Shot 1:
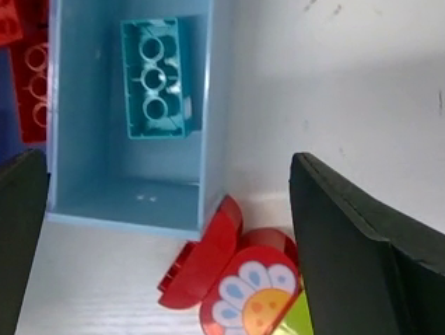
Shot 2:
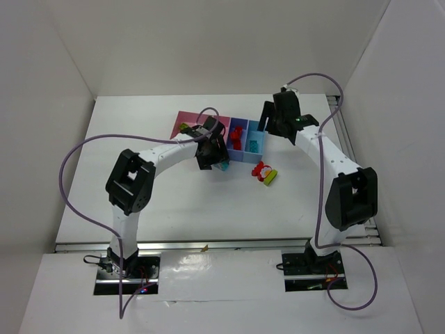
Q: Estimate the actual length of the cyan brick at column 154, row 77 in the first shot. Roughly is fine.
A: My estimate is 0.06 m.
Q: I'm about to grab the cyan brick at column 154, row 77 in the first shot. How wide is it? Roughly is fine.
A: About 0.03 m, judging by the image.
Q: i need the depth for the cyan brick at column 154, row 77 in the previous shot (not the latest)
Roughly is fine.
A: It's 0.29 m away.
